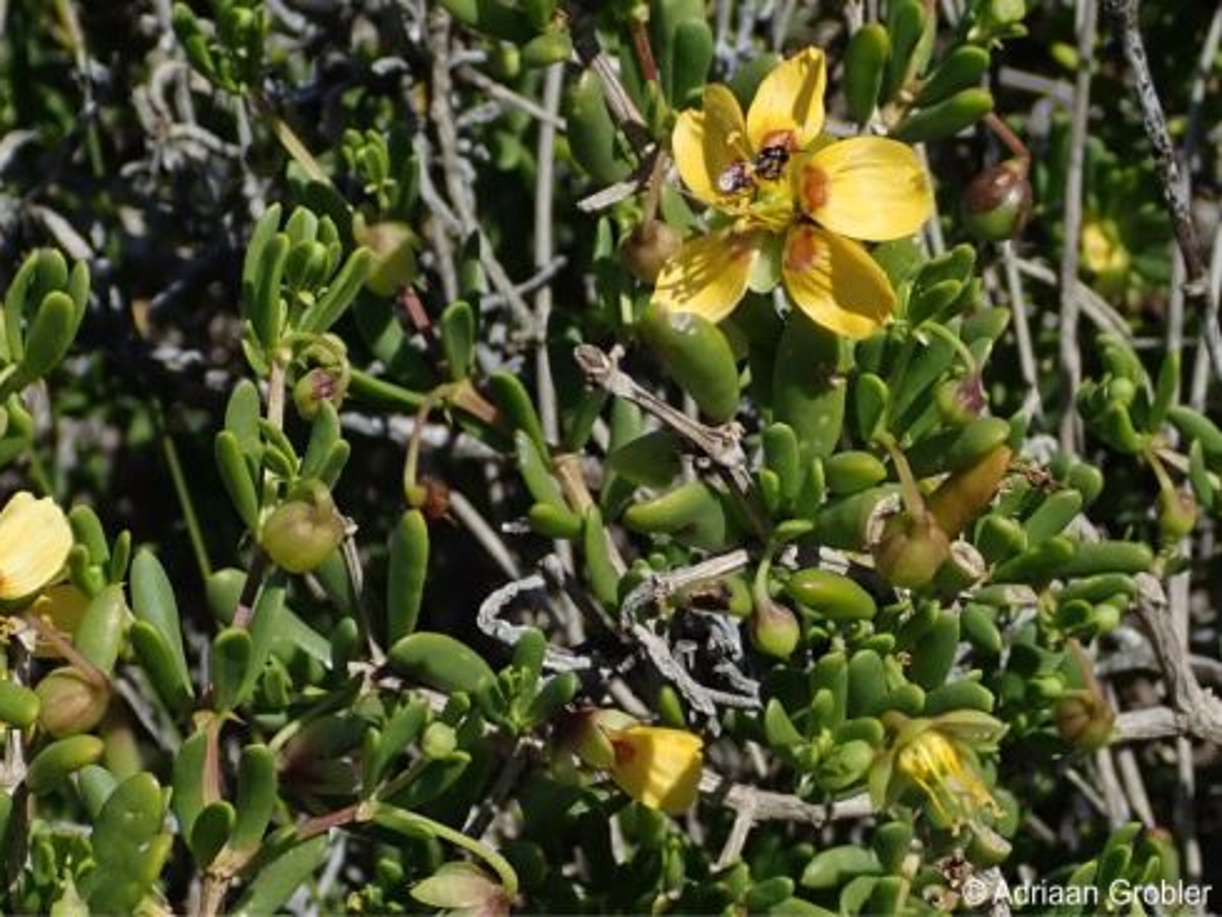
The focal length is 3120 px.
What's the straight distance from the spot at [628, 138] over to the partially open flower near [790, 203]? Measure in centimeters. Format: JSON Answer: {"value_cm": 2.0}
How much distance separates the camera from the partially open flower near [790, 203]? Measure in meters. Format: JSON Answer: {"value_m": 0.283}
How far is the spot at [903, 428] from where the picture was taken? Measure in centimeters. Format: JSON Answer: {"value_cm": 29.3}
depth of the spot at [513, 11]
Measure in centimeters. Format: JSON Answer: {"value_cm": 29.9}
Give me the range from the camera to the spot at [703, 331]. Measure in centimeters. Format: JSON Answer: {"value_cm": 28.4}
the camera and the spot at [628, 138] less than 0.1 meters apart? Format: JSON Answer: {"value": false}
